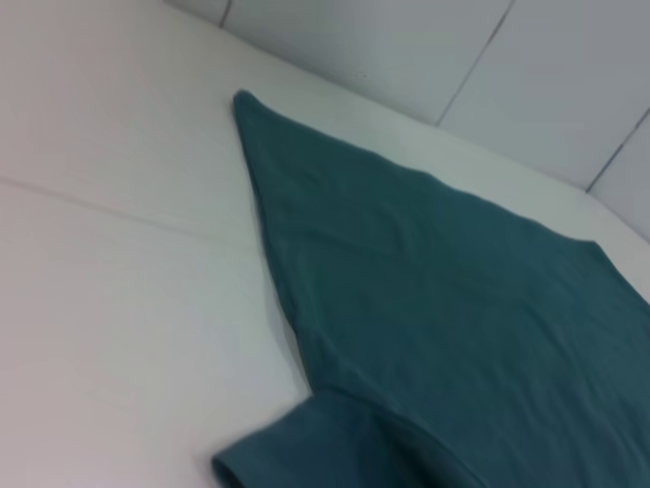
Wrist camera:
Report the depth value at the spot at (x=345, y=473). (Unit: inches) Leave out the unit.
10.5
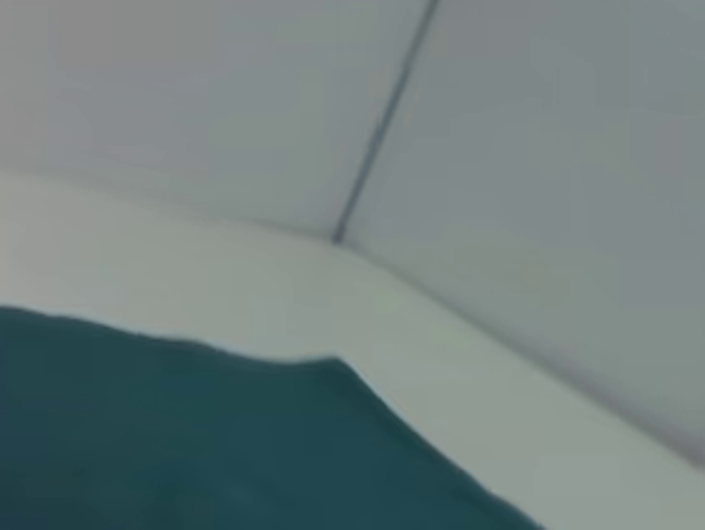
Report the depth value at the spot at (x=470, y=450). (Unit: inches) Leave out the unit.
33.5
